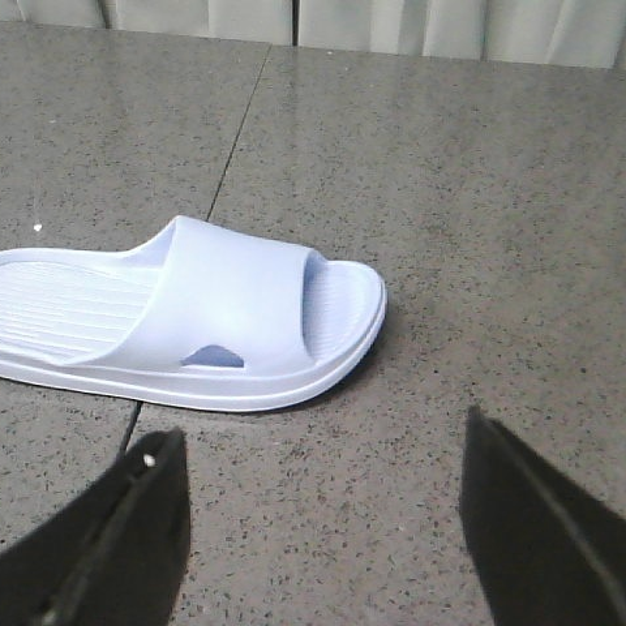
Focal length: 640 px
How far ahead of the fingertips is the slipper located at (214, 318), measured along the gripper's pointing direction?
19.6 cm from the fingertips.

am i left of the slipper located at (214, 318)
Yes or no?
no

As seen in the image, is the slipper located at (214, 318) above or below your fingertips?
In the image, the slipper located at (214, 318) is above the fingertips.

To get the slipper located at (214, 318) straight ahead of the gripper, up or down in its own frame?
It's down.

